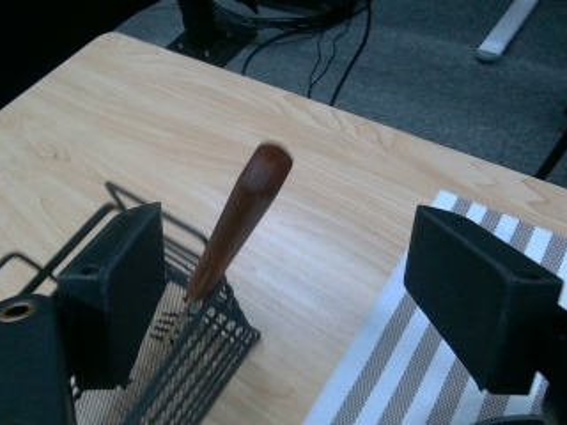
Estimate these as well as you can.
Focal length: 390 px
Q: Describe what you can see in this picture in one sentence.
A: A brown wooden handle sticks up from a black wire basket on a light wood table, with a striped mat to the right, my dark gripper fingers in view and cables on the carpet behind.
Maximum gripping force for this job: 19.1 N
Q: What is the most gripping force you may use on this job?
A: I may use at most 19.1 N of gripping force.
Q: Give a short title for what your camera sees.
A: Wire basket and striped mat on table
Q: Range to pixel (52, 169), in millimetres?
A: 389 mm.
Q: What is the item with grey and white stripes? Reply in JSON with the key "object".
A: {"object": "placemat"}
